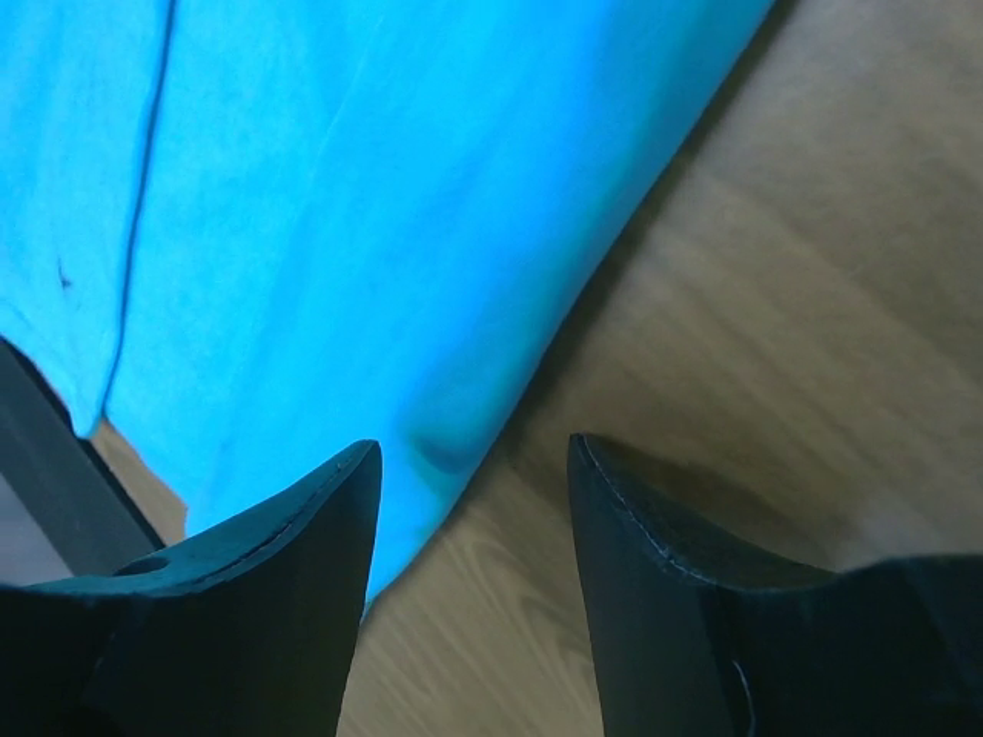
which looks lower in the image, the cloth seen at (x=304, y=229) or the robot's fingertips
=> the robot's fingertips
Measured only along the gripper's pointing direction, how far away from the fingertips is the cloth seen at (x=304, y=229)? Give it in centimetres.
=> 5.9
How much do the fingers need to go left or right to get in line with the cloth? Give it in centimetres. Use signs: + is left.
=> 4.8
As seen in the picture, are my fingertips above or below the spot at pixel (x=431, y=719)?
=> above
